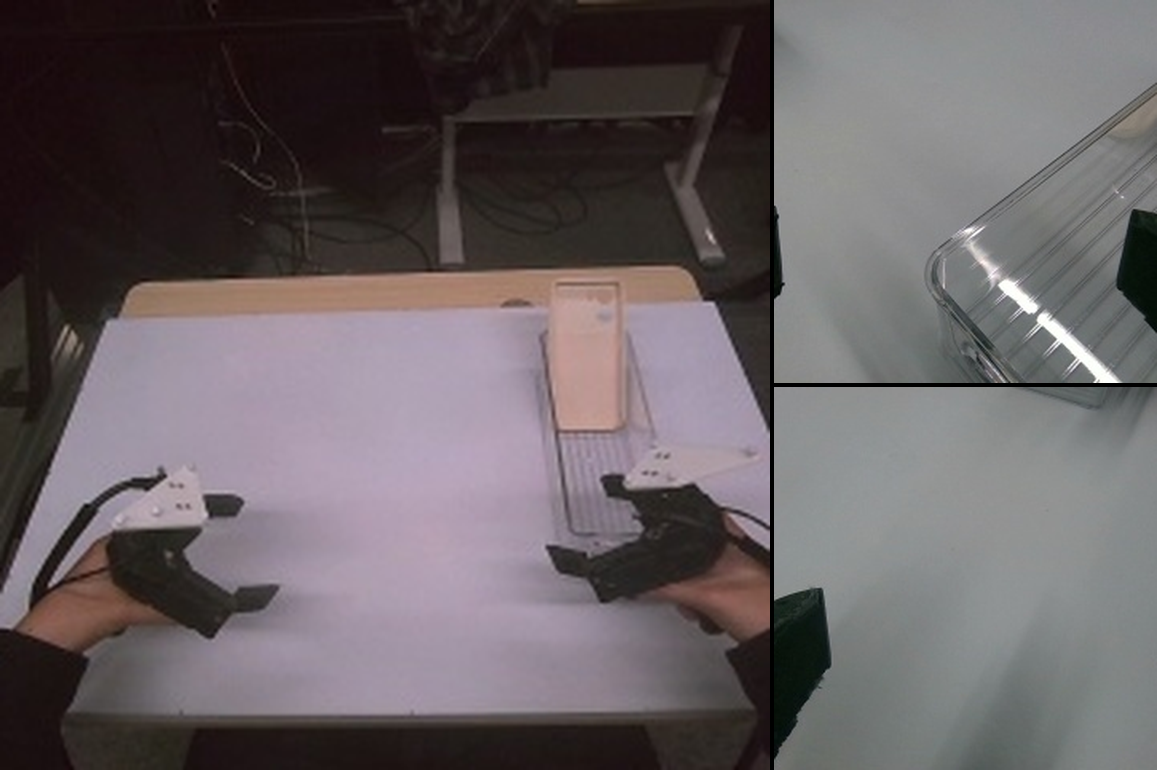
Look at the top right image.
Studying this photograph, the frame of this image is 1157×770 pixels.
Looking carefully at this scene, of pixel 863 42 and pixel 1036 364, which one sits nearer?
pixel 1036 364

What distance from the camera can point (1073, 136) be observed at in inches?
9.39

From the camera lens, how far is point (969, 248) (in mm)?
187

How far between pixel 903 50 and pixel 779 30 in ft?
0.456

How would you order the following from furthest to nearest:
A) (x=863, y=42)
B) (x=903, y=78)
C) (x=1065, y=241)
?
(x=863, y=42), (x=903, y=78), (x=1065, y=241)

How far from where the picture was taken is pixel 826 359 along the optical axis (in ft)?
0.492

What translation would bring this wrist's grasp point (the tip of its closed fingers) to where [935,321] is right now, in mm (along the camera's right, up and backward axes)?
(-6, -55, -51)

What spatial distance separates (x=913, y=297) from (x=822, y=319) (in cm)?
4.6

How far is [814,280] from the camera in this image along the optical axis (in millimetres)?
172

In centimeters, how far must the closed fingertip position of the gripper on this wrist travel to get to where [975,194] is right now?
9.7

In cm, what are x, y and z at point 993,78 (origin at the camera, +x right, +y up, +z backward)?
(2.1, 8.7, -27.5)

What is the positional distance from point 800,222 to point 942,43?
20.1cm

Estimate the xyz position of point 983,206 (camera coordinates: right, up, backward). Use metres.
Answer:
(0.010, -0.009, -0.203)

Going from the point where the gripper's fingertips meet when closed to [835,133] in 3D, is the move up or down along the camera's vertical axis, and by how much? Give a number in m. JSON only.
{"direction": "up", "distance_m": 0.048}

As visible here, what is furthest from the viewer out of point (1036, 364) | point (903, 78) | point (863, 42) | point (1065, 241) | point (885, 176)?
point (863, 42)

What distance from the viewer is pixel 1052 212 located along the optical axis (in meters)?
0.202

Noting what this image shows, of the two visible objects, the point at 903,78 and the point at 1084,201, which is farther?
the point at 903,78

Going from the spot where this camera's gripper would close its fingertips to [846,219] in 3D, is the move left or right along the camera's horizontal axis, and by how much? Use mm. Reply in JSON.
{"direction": "left", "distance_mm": 61}

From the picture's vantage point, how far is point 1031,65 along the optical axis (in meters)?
0.285

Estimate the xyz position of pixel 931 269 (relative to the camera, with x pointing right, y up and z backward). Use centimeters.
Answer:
(-1.8, -3.9, -17.5)

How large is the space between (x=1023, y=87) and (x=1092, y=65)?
5.9cm

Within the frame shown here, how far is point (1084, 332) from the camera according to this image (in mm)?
164

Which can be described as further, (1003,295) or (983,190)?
(983,190)

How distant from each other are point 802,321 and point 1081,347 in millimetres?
129

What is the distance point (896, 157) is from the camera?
8.85 inches

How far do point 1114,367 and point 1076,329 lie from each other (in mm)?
20

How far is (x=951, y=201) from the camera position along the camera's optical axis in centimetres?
20.4
